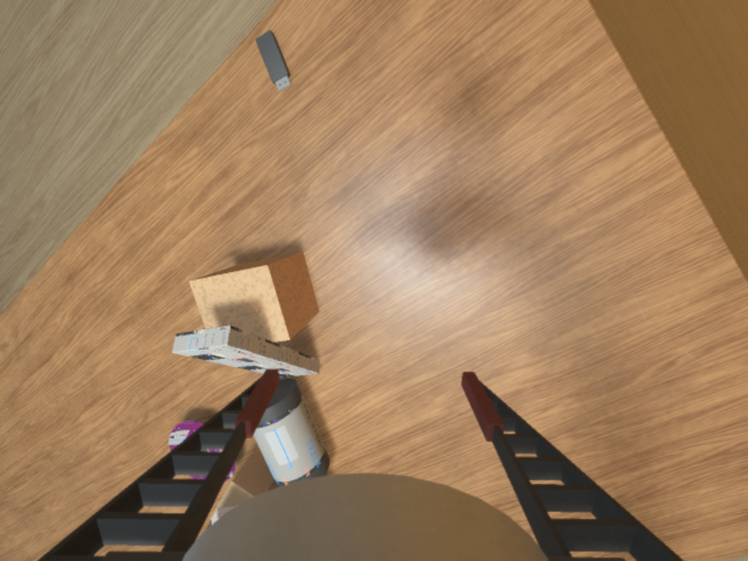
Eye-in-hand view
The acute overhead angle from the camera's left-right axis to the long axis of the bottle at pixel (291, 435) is 70 degrees.
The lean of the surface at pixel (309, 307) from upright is 0 degrees.
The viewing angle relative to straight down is 19 degrees.
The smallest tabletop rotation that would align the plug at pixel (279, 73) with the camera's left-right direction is 68 degrees.
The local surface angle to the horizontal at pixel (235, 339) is 89 degrees.
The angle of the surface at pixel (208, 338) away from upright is 52 degrees.
